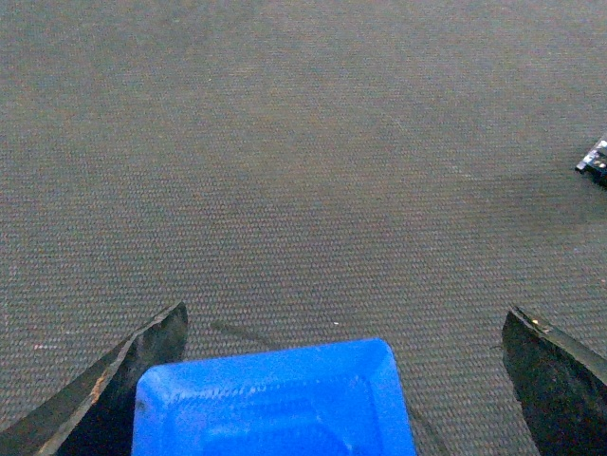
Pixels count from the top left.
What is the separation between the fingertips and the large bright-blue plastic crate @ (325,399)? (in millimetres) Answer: 39 mm
